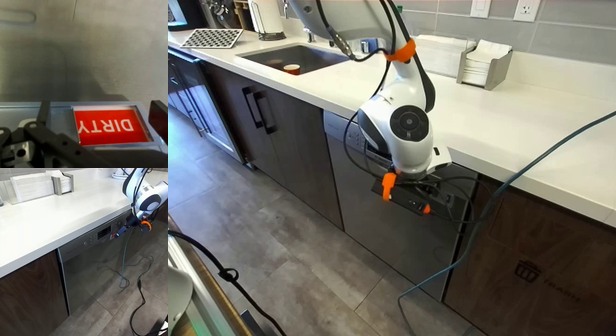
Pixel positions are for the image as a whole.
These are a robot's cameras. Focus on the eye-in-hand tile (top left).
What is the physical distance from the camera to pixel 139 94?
22.3 centimetres

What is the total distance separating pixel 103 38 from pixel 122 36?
4.1 centimetres

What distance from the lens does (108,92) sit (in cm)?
21.2

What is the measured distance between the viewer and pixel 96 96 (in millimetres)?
203

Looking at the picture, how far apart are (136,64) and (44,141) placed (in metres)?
0.206

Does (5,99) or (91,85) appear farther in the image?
(91,85)

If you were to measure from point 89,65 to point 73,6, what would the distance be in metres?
0.182

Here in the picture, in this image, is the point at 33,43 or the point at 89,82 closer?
the point at 89,82

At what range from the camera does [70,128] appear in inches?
6.38

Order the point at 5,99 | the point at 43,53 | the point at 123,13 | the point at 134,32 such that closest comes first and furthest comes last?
the point at 5,99 < the point at 43,53 < the point at 134,32 < the point at 123,13

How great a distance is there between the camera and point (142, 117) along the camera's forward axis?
0.620ft

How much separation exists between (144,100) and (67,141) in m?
0.147

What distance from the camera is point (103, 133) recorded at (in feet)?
0.547

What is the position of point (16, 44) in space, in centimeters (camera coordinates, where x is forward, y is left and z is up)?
(23.4, 8.8, 5.2)

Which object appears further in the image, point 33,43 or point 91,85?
point 33,43

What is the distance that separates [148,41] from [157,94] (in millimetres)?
129

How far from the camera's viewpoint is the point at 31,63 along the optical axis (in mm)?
215

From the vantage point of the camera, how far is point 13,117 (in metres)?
0.156

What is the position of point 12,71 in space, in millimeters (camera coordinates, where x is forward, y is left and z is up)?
(198, 78, 14)

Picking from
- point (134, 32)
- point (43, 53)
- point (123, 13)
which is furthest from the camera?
point (123, 13)

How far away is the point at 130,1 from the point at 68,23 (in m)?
0.234

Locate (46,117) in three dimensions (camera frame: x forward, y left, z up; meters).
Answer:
(0.127, 0.026, -0.023)

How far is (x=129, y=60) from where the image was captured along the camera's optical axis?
0.889ft
